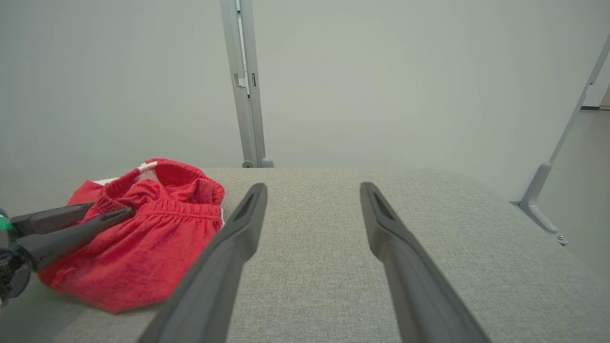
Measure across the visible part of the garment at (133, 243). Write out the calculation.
True size ≈ 15.5 cm
Edges: (105, 310), (168, 160)
Size in the image = sqrt((168 - 105)^2 + (310 - 160)^2) = 163 px
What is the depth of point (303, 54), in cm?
63.0
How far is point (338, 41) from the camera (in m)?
0.612
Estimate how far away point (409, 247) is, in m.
0.074
